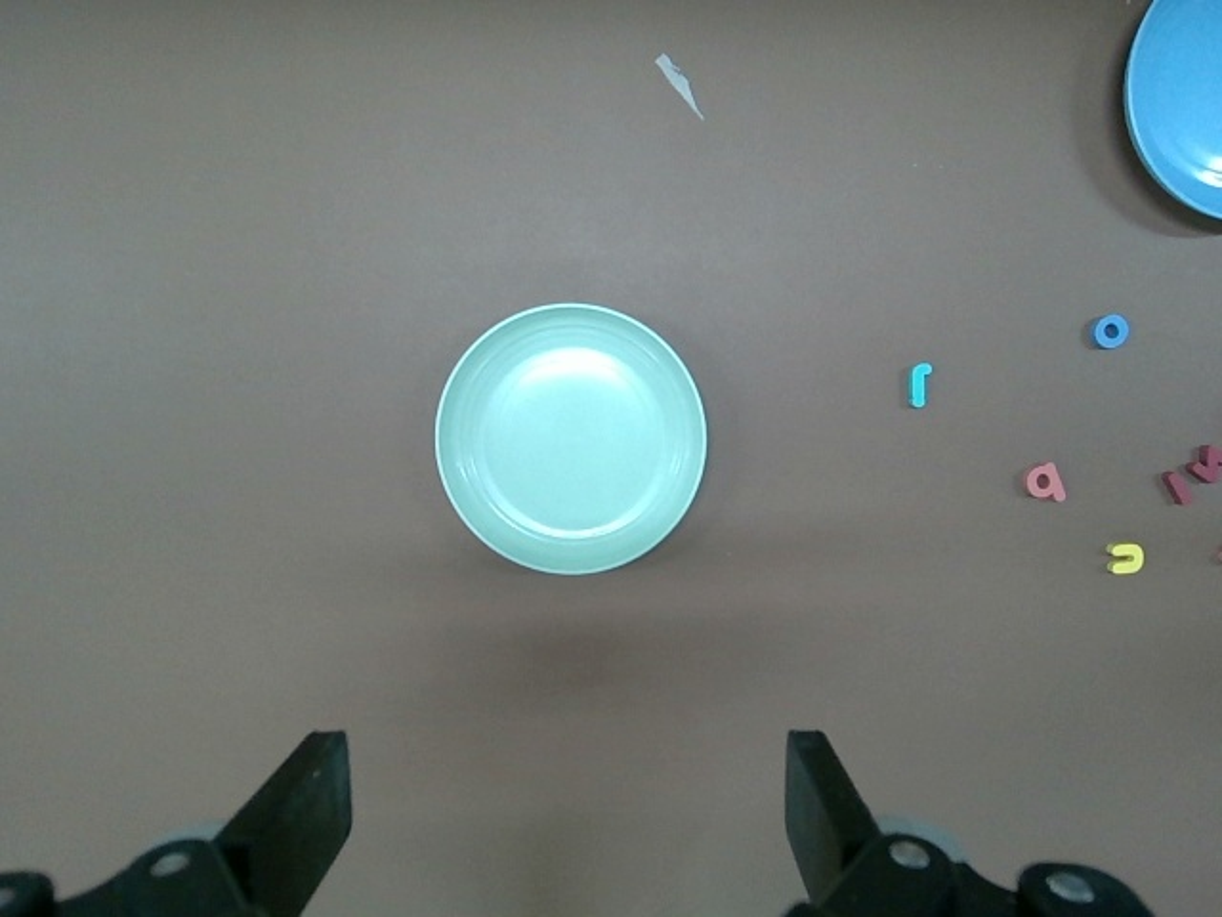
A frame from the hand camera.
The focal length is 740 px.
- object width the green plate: 0.20 meters
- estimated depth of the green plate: 0.56 meters
